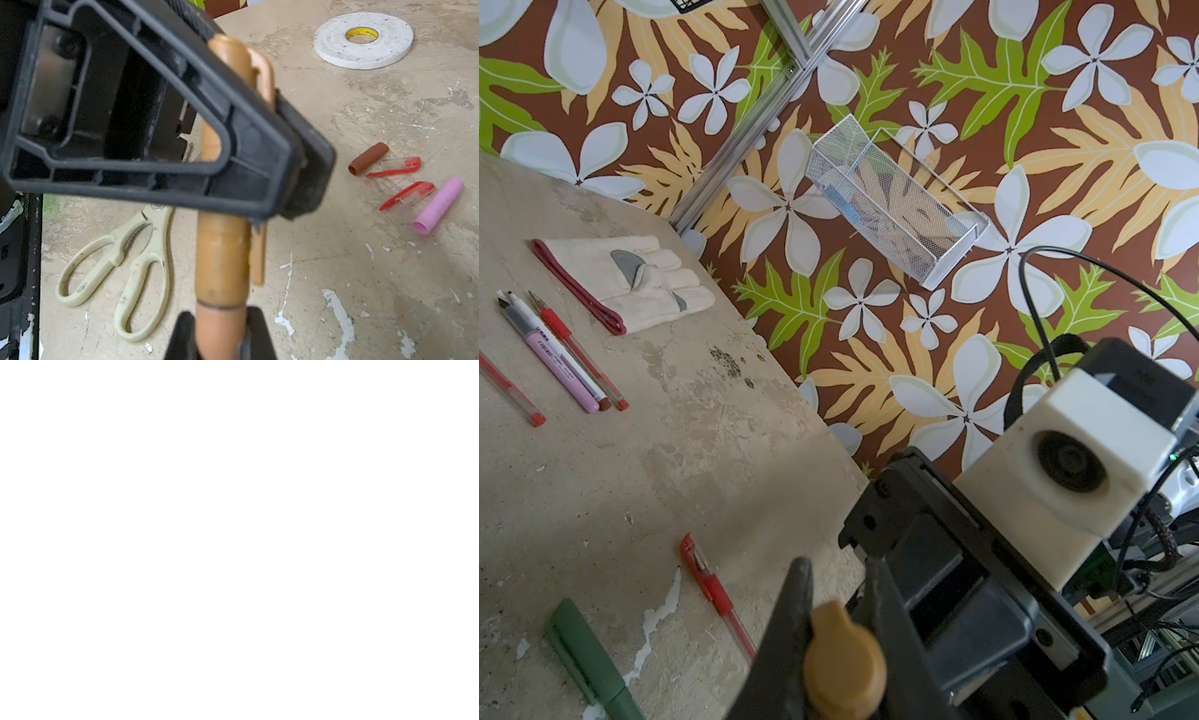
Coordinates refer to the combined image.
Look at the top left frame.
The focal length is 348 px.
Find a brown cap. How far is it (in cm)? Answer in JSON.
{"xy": [369, 156], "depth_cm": 32.8}
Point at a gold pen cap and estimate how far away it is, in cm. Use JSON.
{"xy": [223, 257], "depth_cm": 7.6}
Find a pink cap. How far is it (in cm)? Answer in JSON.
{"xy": [439, 211], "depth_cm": 27.3}
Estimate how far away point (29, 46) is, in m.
0.094
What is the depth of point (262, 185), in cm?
6.7
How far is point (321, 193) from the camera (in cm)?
7.7
